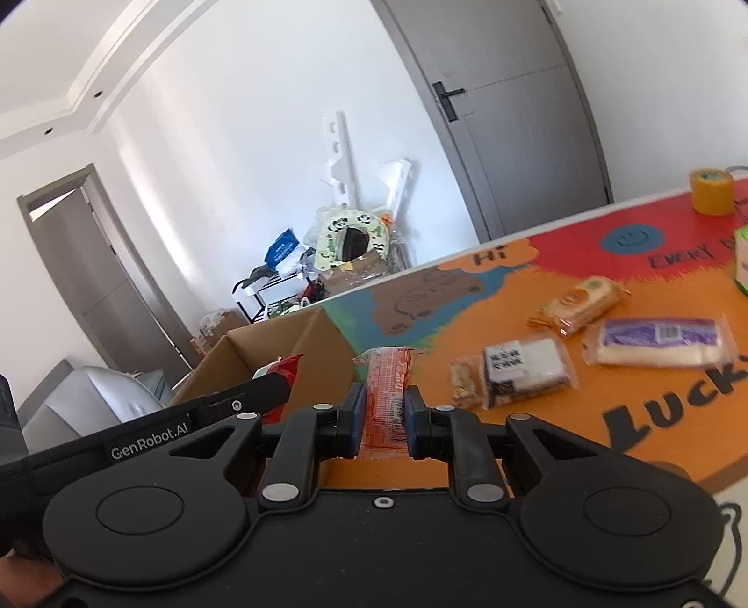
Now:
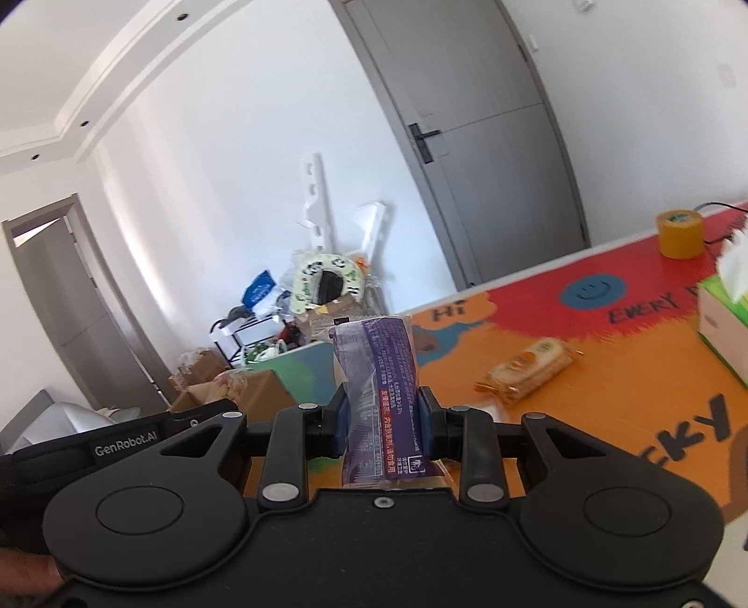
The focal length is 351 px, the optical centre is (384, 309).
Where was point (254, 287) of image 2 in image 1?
[277, 246]
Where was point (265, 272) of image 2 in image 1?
[288, 231]
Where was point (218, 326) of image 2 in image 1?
[240, 286]
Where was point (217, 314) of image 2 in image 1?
[239, 274]
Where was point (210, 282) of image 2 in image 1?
[232, 243]
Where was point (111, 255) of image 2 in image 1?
[130, 221]
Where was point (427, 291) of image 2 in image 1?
[450, 246]
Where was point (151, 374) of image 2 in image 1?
[172, 338]
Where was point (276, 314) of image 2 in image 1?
[300, 272]
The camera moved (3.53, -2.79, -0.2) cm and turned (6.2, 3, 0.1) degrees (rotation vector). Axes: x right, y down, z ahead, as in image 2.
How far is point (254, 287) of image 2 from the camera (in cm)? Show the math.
Match in image 1: (277, 246)
Lens distortion: small
Without the rotation = (277, 246) rotated by (-6.2, -3, -0.1) degrees = (258, 284)
Disparity in x = 258 − 254 = 4 px, too small to triangulate
Depth by eye ≈ 207.1 cm
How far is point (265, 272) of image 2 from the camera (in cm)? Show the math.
Match in image 1: (288, 231)
Lens distortion: small
Without the rotation = (288, 231) rotated by (-6.2, -3, -0.1) degrees = (270, 269)
Disparity in x = 270 − 265 = 5 px, too small to triangulate
Depth by eye ≈ 211.7 cm
